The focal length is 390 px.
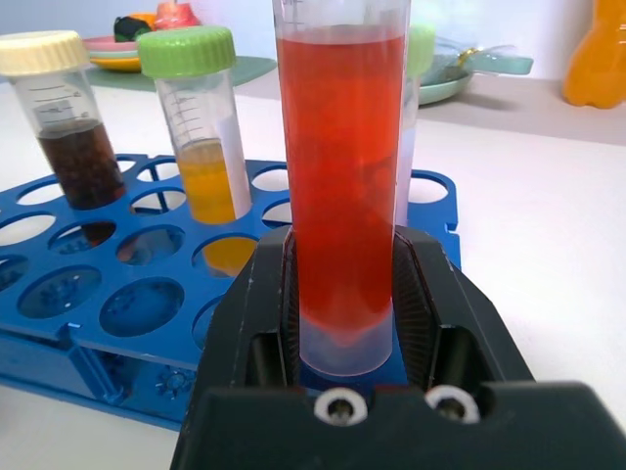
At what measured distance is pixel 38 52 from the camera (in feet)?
0.471

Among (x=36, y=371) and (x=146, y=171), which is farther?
(x=146, y=171)

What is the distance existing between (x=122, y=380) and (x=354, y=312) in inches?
3.76

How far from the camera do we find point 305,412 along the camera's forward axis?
2.19 inches

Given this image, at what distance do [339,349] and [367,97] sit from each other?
65 millimetres

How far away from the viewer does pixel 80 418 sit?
0.467 feet

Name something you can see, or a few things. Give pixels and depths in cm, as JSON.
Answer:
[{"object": "red tube", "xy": [342, 176], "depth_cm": 8.5}]

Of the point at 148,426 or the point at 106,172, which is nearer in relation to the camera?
the point at 148,426

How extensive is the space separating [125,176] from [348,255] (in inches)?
6.40

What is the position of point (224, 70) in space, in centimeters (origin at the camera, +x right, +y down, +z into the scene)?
(-3.0, -5.9, 13.6)

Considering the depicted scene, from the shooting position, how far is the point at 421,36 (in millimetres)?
113

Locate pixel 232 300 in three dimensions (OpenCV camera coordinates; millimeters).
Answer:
(-14, 12, 73)

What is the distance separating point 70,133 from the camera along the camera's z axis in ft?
0.537

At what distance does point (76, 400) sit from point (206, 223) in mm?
84

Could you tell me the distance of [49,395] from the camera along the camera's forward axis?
0.147 m

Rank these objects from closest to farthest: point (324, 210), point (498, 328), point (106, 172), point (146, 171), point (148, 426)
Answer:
1. point (498, 328)
2. point (324, 210)
3. point (148, 426)
4. point (106, 172)
5. point (146, 171)

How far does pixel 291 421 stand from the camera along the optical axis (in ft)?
0.178

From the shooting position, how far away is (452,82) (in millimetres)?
421
